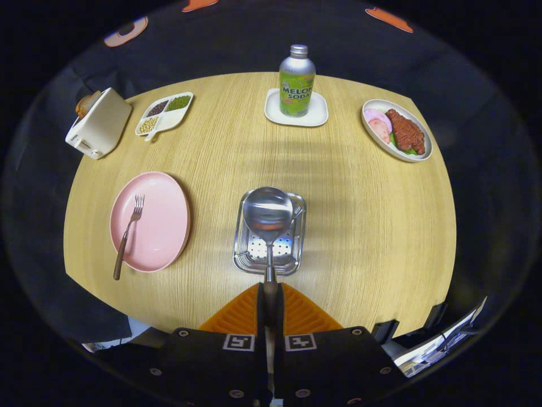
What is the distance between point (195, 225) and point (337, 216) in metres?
0.24

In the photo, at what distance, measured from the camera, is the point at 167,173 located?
33.5cm

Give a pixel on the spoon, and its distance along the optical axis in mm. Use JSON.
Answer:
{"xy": [267, 212], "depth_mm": 151}

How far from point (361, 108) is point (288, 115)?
190mm

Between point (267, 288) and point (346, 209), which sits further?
point (346, 209)

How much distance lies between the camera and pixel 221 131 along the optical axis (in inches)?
13.91

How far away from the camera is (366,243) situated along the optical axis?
0.905 ft

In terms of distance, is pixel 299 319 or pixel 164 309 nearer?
pixel 299 319

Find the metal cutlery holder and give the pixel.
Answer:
(294, 257)

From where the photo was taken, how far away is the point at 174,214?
0.30 metres

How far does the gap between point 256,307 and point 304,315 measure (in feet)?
0.10

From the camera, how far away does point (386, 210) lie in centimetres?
28.9

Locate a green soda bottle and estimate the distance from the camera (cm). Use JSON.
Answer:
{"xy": [297, 82], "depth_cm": 23.7}

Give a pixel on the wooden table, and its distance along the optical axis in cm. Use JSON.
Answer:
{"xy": [374, 226], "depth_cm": 28.3}

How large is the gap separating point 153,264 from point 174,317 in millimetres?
130

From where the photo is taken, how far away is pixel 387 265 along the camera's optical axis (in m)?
0.26

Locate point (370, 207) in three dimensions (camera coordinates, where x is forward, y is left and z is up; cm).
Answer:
(29.2, -17.4, -0.7)

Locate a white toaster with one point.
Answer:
(98, 122)

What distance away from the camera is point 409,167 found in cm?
30.9

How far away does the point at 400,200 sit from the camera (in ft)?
0.96

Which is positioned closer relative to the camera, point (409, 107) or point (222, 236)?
point (222, 236)

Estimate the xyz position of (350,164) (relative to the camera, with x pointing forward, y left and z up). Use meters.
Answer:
(0.317, -0.147, 0.084)

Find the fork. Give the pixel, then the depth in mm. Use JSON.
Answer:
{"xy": [135, 213], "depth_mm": 307}
